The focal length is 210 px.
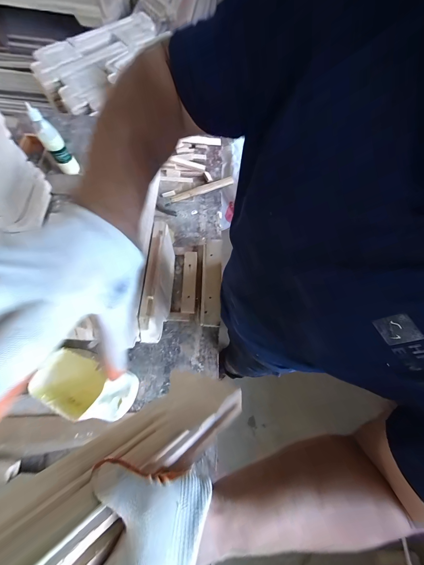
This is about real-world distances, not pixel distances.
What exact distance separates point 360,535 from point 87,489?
0.26 meters

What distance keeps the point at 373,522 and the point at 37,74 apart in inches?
82.27

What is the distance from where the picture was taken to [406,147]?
19.8 cm

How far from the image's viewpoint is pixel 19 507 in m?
0.17

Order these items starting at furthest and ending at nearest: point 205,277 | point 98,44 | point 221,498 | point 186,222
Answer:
point 98,44
point 186,222
point 205,277
point 221,498

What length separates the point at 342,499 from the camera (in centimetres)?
20.7

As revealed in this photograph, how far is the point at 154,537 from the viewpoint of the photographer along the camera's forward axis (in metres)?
0.16

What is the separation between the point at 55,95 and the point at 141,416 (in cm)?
180.3

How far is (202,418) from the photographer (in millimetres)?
271

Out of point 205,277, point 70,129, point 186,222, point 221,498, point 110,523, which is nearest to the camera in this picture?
point 110,523

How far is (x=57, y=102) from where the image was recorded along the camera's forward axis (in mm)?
1262

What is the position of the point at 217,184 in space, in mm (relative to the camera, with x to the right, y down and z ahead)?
(23, -394, 852)

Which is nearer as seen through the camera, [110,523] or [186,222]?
[110,523]

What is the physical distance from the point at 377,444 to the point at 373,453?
0.46 inches

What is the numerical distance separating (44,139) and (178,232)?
53.9cm

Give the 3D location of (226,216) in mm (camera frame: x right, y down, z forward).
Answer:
(106, -476, 1518)

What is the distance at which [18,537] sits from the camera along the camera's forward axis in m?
0.15

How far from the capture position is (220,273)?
713 millimetres

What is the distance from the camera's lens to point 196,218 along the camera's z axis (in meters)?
0.83

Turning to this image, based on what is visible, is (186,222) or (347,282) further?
(186,222)

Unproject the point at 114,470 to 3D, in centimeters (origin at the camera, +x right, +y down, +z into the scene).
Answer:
(-8.4, 16.2, 18.2)

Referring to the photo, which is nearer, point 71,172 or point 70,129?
point 71,172

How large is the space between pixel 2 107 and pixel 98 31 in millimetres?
924
